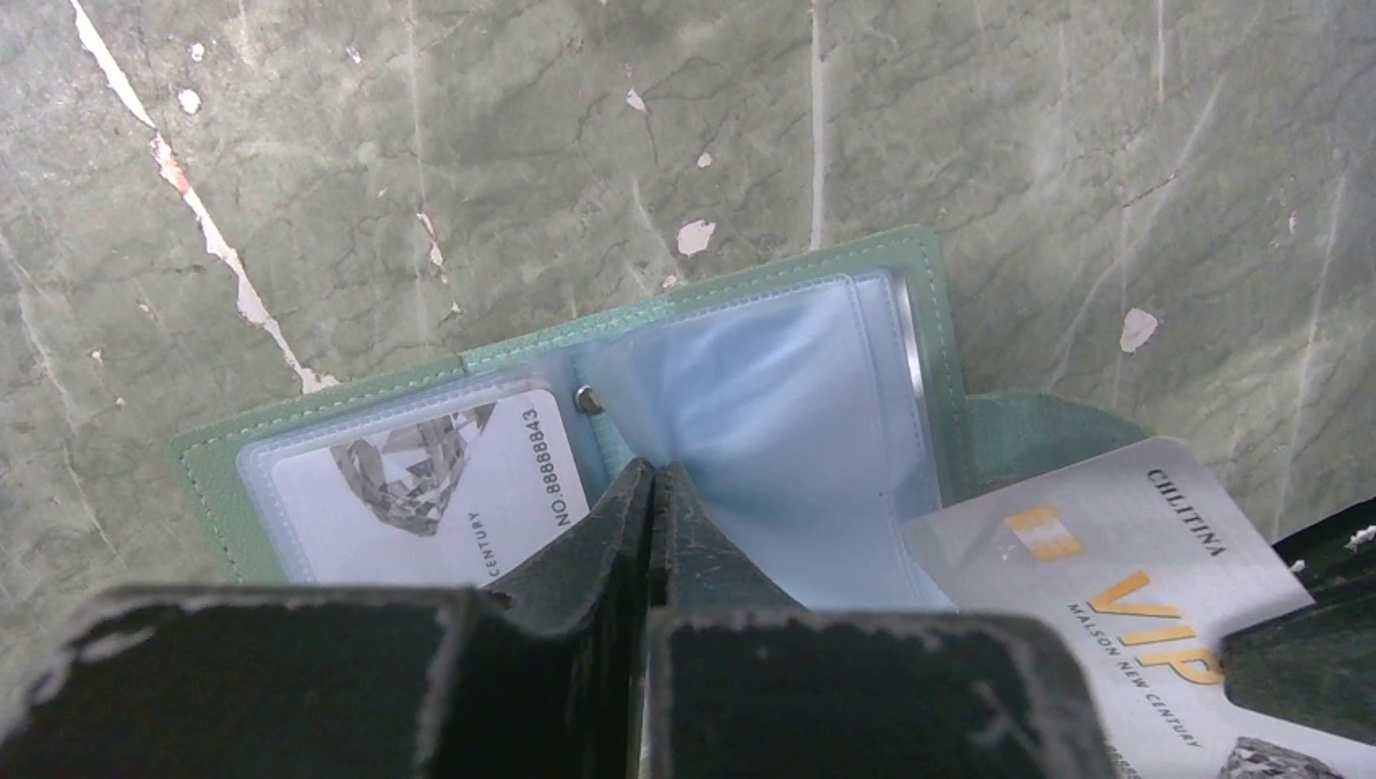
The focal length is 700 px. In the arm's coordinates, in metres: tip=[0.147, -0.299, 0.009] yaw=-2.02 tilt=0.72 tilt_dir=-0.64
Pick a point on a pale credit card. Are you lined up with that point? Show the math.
Pale credit card: pixel (427, 502)
Spot straight below the gripper: (654, 468)
Error right in the image ≈ -0.047 m
Error up in the image ≈ -0.005 m
Image right, in the arm's axes = (cos(yaw), sin(yaw)) = (cos(-2.02), sin(-2.02)) = (-0.434, -0.901)
Image up, in the arm's axes = (-sin(yaw), cos(yaw)) = (0.901, -0.434)
Move = error right · image right + error up · image up = -0.047 · (-0.434, -0.901) + (-0.005) · (0.901, -0.434) = (0.016, 0.045) m
Target = tip + move = (0.147, -0.299) + (0.016, 0.045) = (0.163, -0.254) m
Length of the move = √(0.016² + 0.045²) = 0.048 m
Lined up (within 0.02 m)? 0.048 ≥ 0.02, so no
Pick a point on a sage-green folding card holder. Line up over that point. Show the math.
Sage-green folding card holder: pixel (771, 377)
Spot straight below the gripper: (654, 468)
Error right in the image ≈ 0.023 m
Error up in the image ≈ 0.021 m
Image right, in the arm's axes = (cos(yaw), sin(yaw)) = (cos(-2.02), sin(-2.02)) = (-0.434, -0.901)
Image up, in the arm's axes = (-sin(yaw), cos(yaw)) = (0.901, -0.434)
Move = error right · image right + error up · image up = 0.023 · (-0.434, -0.901) + 0.021 · (0.901, -0.434) = (0.009, -0.030) m
Target = tip + move = (0.147, -0.299) + (0.009, -0.030) = (0.156, -0.329) m
Length of the move = √(0.009² + (-0.030)²) = 0.031 m
Already lined up (within 0.02 m)? 0.031 ≥ 0.02, so no
